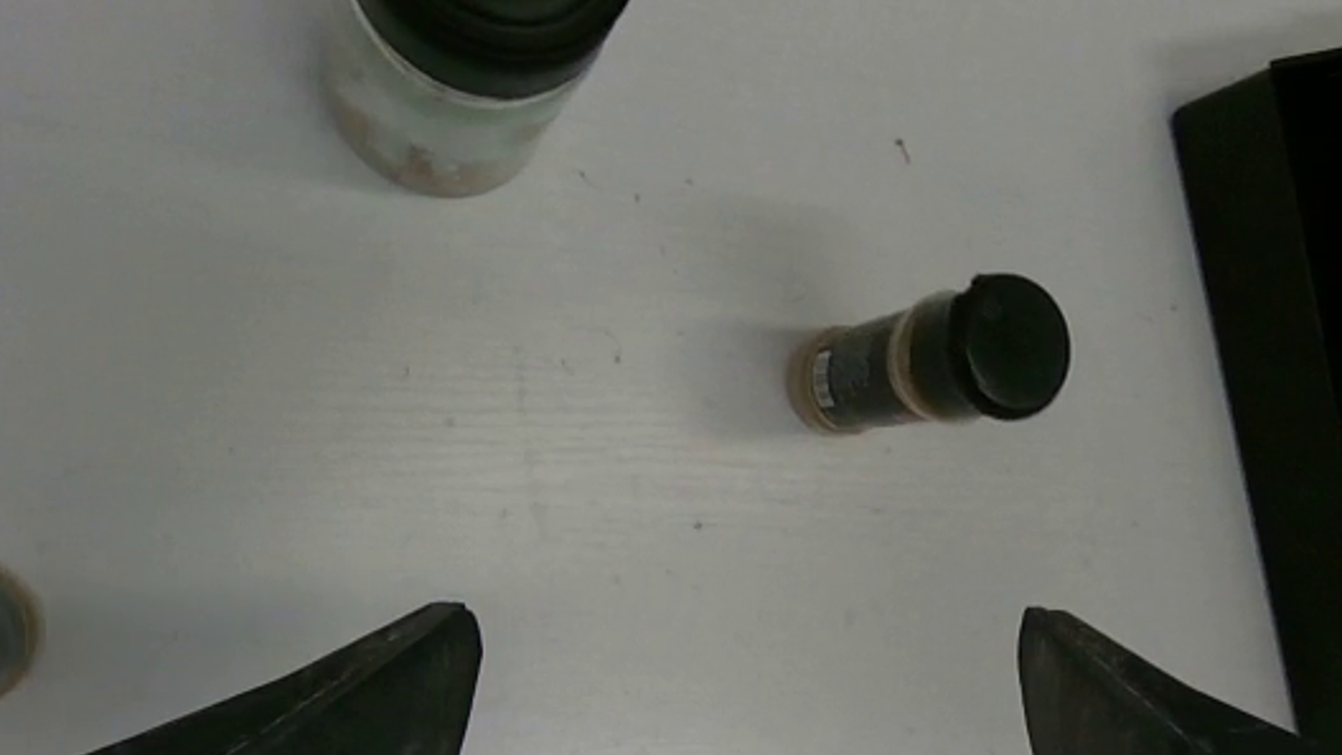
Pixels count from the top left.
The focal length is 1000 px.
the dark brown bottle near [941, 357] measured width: 35 mm
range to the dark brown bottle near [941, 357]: 271 mm
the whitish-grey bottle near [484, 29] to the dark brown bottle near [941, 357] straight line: 137 mm
